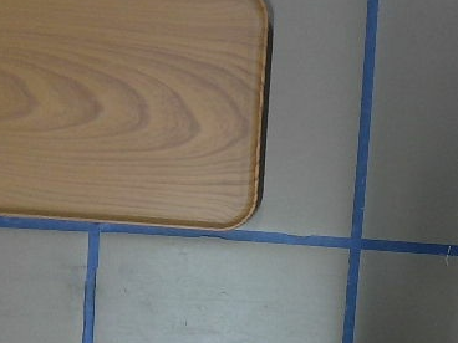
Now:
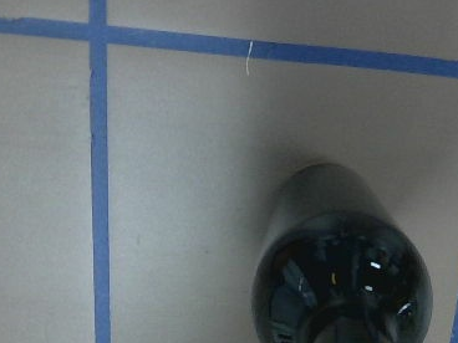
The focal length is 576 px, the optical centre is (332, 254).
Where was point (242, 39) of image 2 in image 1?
[444, 244]
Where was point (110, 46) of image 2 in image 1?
[363, 251]
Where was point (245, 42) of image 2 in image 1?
[446, 246]
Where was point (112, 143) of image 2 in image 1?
[359, 310]
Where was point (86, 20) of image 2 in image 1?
[349, 236]
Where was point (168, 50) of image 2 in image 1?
[398, 252]
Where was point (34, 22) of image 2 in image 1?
[318, 239]
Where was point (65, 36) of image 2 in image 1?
[336, 246]
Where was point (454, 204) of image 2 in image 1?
out of view
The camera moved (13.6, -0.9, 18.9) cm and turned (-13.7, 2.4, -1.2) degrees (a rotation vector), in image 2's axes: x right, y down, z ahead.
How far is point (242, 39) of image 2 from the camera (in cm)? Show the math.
Match in image 1: (444, 244)
Lens distortion: small
Without the rotation = (444, 244) rotated by (13.7, -2.4, 1.2) degrees = (424, 106)
Parallax in x = 424 − 242 = 182 px
Pixels from centre = 424 − 332 = 92 px
Depth = (focal length × move right − pixels from centre × move ahead) / parallax = (576 × 13.6 − 92 × 18.9) / 182 = (7833.6 − 1738.8) / 182 = 6094.8 / 182 = 33.5 cm
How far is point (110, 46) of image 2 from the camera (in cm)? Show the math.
Match in image 1: (363, 251)
Lens distortion: small
Without the rotation = (363, 251) rotated by (13.7, -2.4, 1.2) degrees = (341, 111)
Parallax in x = 341 − 110 = 231 px
Pixels from centre = 341 − 332 = 9 px
Depth = (focal length × move right − pixels from centre × move ahead) / parallax = (576 × 13.6 − 9 × 18.9) / 231 = (7833.6 − 170.1) / 231 = 7663.5 / 231 = 33.2 cm
